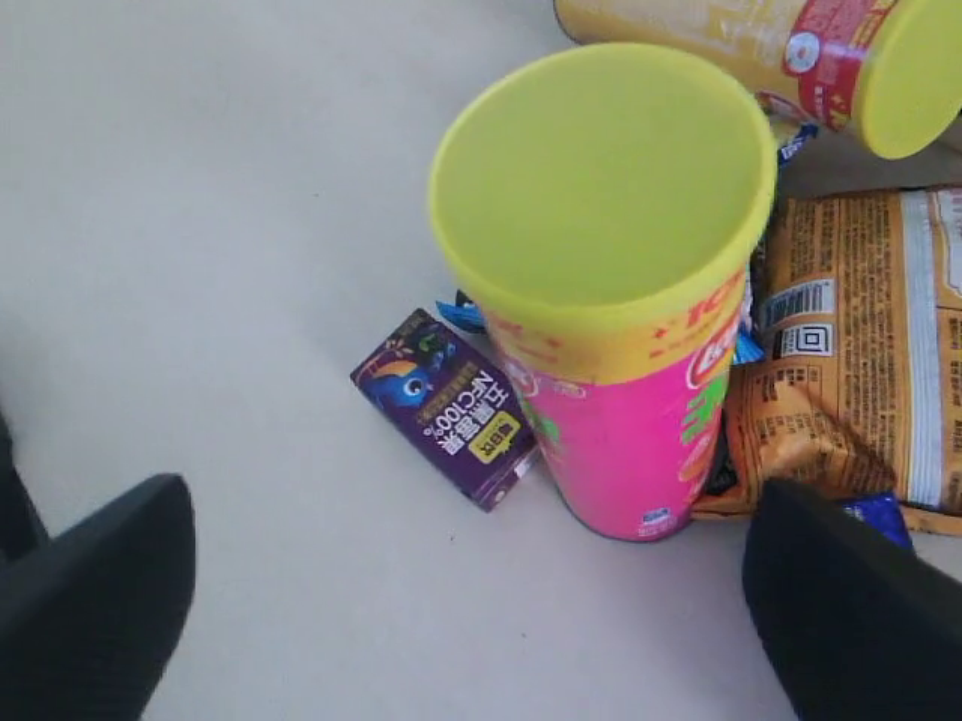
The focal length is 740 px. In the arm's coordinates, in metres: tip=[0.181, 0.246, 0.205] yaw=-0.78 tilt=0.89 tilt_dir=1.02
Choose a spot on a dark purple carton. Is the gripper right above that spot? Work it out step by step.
Dark purple carton: at (448, 398)
Spot straight below the gripper: (602, 653)
Gap right in the image ≈ -0.059 m
Gap up in the image ≈ 0.105 m
Image right, in the arm's axes = (cos(yaw), sin(yaw)) = (cos(-0.78), sin(-0.78)) = (0.711, -0.703)
Image up, in the arm's axes = (-sin(yaw), cos(yaw)) = (0.703, 0.711)
Move = gap right × image right + gap up × image up = -0.059 × (0.711, -0.703) + 0.105 × (0.703, 0.711) = (0.032, 0.116) m
New position = tip + move = (0.181, 0.246) + (0.032, 0.116) = (0.213, 0.362) m
Distance to move = √(0.032² + 0.116²) = 0.120 m
Lined up (within 0.02 m)? 0.120 ≥ 0.02, so no
